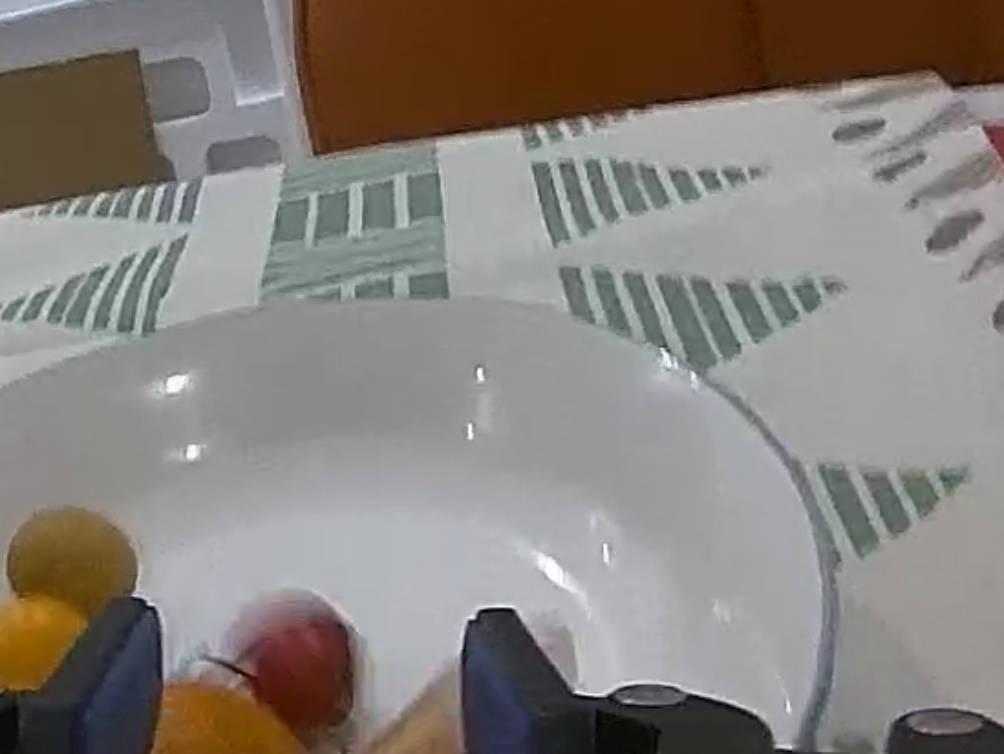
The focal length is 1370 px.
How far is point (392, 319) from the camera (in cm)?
29.8
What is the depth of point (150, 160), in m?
1.752
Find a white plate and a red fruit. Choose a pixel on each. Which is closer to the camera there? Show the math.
White plate: at (423, 465), depth ≈ 28.4 cm
Red fruit: at (289, 646), depth ≈ 23.5 cm
Comparison: 23.5 < 28.4
Closer to the camera: red fruit
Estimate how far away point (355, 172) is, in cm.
48.1
